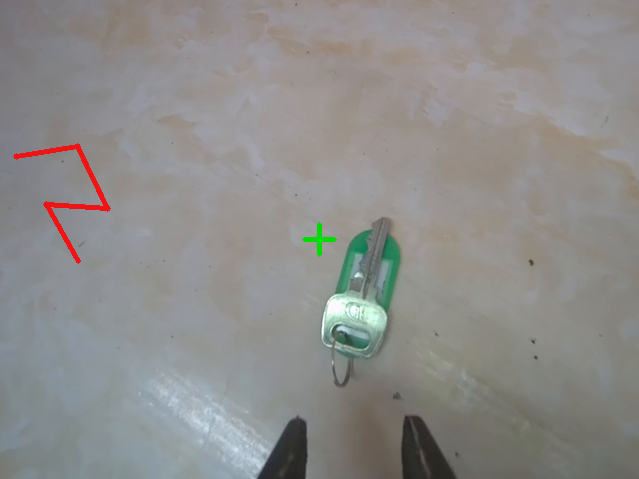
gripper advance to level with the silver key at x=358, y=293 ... 2.0 in
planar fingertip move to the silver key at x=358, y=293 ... right 0.1 in, then up 0.3 in
